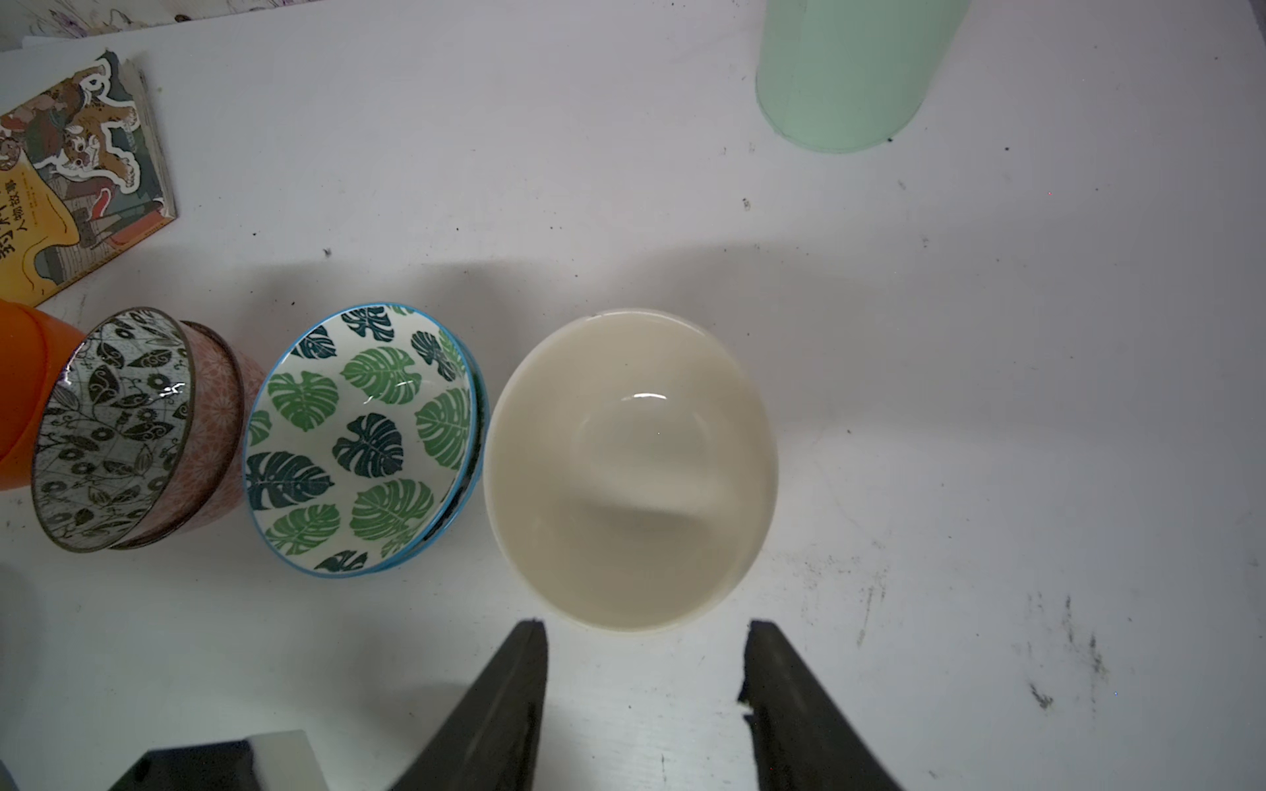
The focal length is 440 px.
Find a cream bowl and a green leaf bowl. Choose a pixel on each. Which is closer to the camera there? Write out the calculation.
Cream bowl: at (630, 472), depth ≈ 22.0 cm
Green leaf bowl: at (357, 438), depth ≈ 25.6 cm
Compare the depths: 22.0 < 25.6
Answer: cream bowl
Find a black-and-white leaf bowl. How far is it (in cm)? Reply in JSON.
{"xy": [109, 432], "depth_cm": 25.9}
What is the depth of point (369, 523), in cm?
23.5
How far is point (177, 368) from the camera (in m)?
0.270
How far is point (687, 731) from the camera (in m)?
0.224
